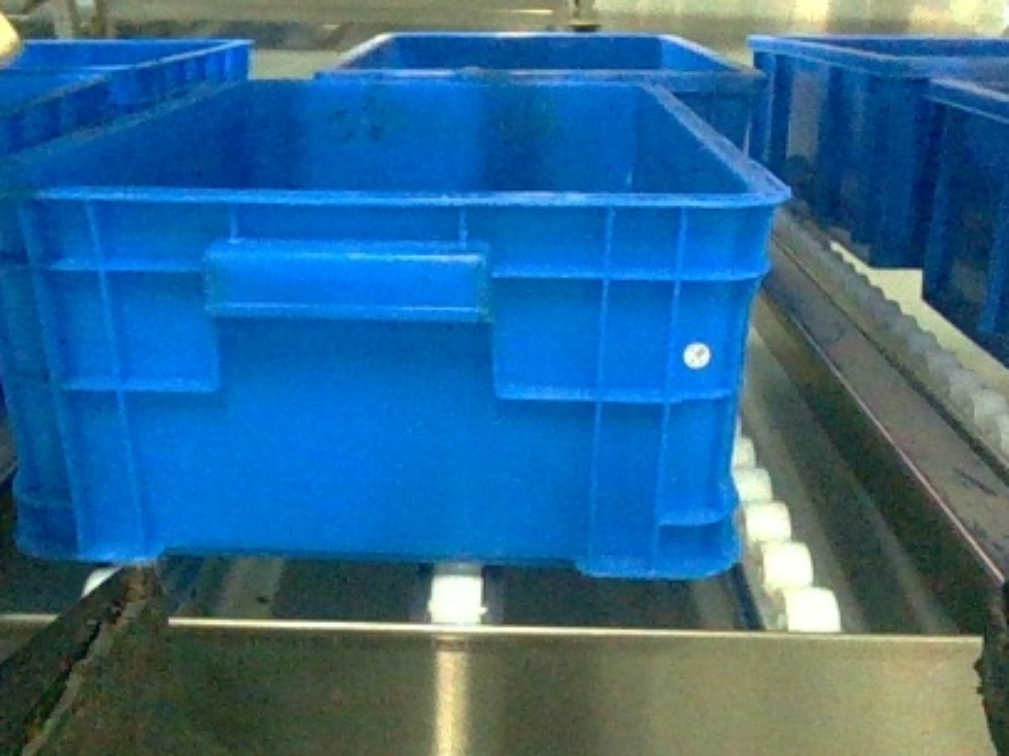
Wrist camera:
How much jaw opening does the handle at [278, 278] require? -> 1.1 inches.
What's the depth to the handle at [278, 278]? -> 14.1 inches.
